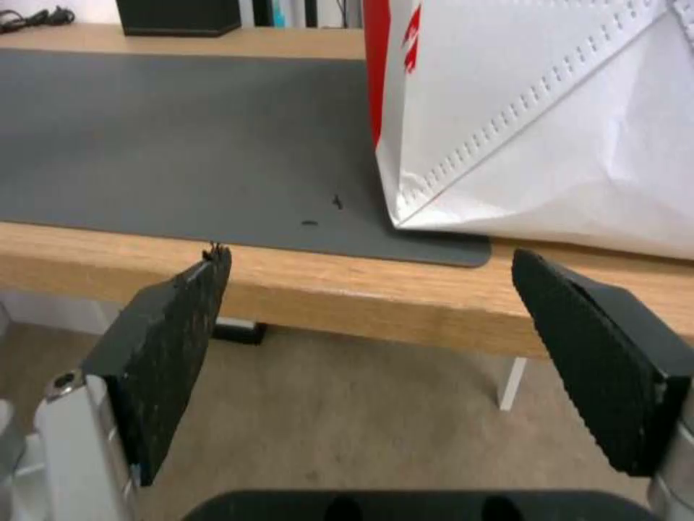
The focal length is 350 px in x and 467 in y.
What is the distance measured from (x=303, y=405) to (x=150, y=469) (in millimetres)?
1045

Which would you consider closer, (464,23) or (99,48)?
(464,23)

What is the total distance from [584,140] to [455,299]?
9.1cm

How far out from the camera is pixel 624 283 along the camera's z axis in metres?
0.200

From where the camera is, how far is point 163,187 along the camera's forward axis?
0.268 meters

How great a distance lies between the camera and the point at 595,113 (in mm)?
175

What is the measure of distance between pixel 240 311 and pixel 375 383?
0.944 meters

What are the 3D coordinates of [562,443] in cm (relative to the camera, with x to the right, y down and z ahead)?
(61.3, 39.7, 99.1)

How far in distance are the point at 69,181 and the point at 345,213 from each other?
0.737ft

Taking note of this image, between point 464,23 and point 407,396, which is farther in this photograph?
point 407,396

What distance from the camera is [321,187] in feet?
0.879

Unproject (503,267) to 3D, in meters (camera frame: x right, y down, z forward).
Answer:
(0.094, 0.004, 0.212)

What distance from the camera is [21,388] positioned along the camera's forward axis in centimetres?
113.9

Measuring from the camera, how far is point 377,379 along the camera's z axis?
1.119m

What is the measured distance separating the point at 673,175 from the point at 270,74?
43.7 cm

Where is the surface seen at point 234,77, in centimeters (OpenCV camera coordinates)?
(-15.3, -18.3, 46.9)

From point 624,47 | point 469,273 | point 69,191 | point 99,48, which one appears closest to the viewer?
point 624,47

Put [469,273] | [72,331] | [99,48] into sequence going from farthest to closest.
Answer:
1. [72,331]
2. [99,48]
3. [469,273]

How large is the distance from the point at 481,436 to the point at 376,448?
304mm

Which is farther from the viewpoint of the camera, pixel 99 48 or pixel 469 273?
pixel 99 48

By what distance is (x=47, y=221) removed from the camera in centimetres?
24.0

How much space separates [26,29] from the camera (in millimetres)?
757

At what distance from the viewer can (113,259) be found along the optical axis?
0.220m
